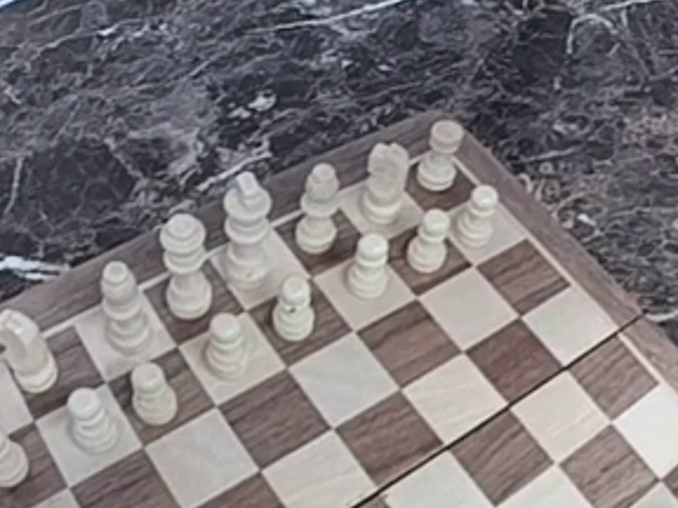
Looking at this photo, is pixel (483, 448) or pixel (281, 31) farther from where the picture was taken? Answer: Pixel (281, 31).
Pixel (516, 8) or pixel (544, 238), which one's closer? Answer: Pixel (544, 238).
I want to know how far pixel (253, 149) is from the camera. Answer in centimeters. Answer: 40.0 centimeters.
What's the distance between pixel (544, 238) and pixel (627, 186)? Answer in centimeters. Answer: 9.3 centimeters.
